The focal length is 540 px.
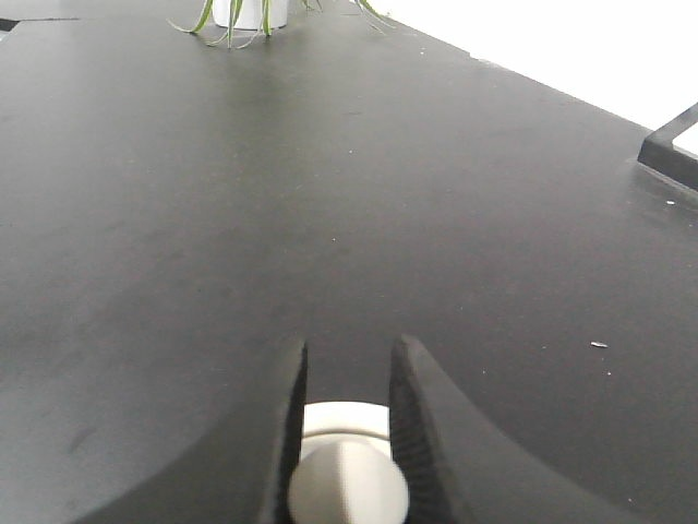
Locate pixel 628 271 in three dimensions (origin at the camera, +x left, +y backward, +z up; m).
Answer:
(-0.184, -0.362, -0.019)

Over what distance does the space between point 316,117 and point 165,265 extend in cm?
31.5

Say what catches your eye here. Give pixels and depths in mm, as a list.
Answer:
- lid (346, 420): 146 mm

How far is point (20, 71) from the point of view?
2.374 feet

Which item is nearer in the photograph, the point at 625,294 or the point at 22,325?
the point at 22,325

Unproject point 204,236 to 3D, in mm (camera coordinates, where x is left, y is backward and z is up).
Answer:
(104, -380, 4)

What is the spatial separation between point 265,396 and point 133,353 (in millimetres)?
213

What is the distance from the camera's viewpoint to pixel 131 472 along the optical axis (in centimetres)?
22.0

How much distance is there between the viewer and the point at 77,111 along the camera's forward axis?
59.3 cm

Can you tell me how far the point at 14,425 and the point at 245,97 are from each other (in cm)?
49.6

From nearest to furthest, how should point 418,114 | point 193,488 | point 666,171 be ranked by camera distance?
point 193,488 → point 666,171 → point 418,114

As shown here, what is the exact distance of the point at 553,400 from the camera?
263mm

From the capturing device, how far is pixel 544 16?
75.0cm

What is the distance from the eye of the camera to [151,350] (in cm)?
28.1

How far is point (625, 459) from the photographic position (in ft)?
0.773

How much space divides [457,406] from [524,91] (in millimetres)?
708

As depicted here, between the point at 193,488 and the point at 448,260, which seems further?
the point at 448,260

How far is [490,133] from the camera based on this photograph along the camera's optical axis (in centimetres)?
58.1
